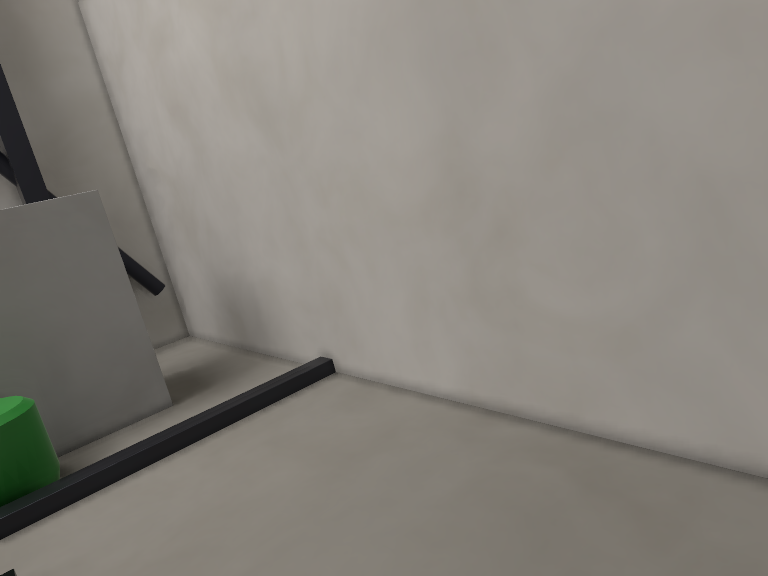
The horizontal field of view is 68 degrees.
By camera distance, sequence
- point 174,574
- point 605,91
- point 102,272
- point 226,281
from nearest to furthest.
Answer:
point 605,91
point 174,574
point 102,272
point 226,281

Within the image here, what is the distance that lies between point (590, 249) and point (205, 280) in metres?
2.027

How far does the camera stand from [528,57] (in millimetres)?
1003

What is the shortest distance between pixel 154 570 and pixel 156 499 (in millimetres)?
302

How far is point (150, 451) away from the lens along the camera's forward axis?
157.5 cm

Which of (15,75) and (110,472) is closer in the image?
(110,472)

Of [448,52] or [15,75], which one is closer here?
[448,52]

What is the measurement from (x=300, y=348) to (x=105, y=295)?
68.6cm

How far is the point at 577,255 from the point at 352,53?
0.731 meters

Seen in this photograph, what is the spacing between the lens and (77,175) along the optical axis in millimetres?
2785

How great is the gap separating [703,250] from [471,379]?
66.2 cm

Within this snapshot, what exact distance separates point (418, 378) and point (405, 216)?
1.539 ft

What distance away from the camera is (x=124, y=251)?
2922 mm

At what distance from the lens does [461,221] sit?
1.258m

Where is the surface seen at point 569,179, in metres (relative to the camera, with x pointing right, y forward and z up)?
(0.335, 1.019, 0.196)

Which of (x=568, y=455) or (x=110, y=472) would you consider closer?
(x=568, y=455)

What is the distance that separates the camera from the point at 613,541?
2.853 ft

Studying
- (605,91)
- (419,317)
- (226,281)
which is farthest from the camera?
(226,281)

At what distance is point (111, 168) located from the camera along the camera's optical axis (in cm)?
287.8

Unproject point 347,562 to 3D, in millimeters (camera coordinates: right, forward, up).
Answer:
(-63, 975, -474)

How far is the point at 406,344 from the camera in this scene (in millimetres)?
1572

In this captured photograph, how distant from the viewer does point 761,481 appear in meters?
0.916

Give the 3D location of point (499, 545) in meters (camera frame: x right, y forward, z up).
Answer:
(0.189, 0.923, -0.421)
